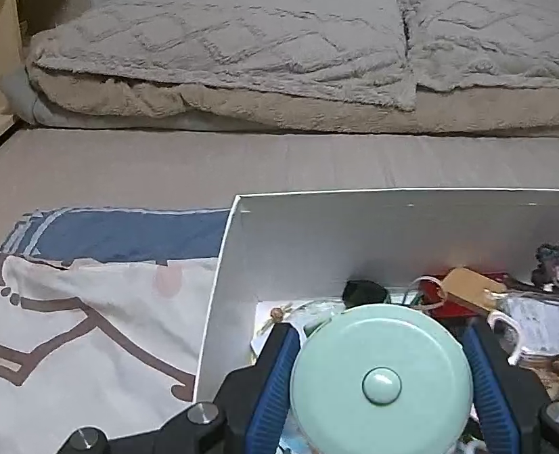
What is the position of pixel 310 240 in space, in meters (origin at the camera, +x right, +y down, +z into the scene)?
(0.024, 0.011, 0.325)

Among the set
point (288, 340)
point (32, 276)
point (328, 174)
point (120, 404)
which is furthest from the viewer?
point (328, 174)

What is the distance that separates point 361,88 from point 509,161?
0.266 metres

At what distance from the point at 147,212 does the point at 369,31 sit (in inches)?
18.32

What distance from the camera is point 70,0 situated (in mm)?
910

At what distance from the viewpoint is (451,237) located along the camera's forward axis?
0.319m

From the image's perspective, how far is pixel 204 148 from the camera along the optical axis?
630mm

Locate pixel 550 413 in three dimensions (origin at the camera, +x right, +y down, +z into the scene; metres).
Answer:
(0.051, 0.038, 0.063)

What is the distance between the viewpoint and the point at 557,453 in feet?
0.186

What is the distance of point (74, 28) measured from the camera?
656 millimetres

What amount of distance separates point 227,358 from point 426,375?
0.172m

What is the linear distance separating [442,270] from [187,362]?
23.0 centimetres

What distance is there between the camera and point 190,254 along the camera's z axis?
0.407 m

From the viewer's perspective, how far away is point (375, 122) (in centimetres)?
64.3

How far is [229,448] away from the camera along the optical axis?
74mm

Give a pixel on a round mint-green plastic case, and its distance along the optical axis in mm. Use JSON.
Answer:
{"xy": [382, 388], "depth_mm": 96}

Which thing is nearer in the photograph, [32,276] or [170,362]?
[170,362]

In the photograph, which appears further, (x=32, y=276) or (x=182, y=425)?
(x=32, y=276)
